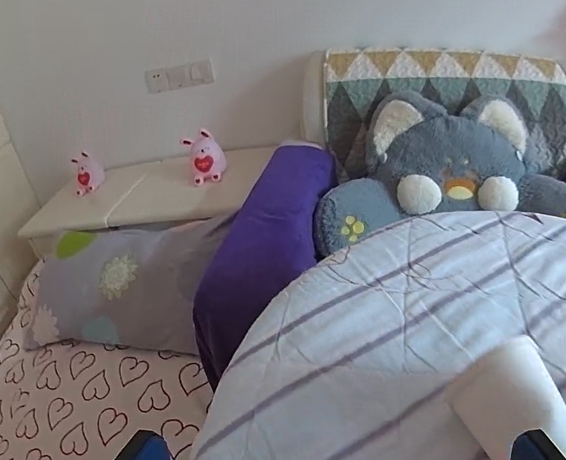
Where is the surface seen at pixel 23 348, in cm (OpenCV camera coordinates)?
(-82.3, 31.3, 106.9)

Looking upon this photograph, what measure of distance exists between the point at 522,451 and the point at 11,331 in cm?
146.5

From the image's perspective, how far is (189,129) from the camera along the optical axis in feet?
4.624

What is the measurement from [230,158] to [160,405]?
0.819 metres

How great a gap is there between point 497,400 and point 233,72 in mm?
1254

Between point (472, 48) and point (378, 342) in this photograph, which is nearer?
point (378, 342)

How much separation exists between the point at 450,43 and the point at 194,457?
1.176m

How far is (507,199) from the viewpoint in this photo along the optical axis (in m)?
0.806

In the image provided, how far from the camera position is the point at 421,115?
2.947ft

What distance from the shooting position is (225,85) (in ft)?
4.239

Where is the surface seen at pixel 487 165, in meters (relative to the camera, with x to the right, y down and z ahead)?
(0.442, -0.160, 0.835)

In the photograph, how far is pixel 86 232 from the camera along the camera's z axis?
3.926ft

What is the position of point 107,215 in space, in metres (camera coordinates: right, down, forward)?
(-0.558, -0.065, 1.238)

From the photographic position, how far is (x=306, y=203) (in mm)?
870

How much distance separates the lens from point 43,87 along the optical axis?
142.5 centimetres

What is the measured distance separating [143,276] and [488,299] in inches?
32.71

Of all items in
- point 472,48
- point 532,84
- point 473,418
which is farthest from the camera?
point 472,48

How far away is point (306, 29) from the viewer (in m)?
1.133

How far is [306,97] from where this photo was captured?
1.063 metres

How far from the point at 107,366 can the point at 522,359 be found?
973 mm

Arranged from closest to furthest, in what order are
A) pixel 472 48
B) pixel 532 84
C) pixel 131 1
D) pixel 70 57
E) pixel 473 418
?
pixel 473 418 → pixel 532 84 → pixel 472 48 → pixel 131 1 → pixel 70 57

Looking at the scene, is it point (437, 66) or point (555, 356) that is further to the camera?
point (437, 66)

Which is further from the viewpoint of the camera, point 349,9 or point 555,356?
point 349,9
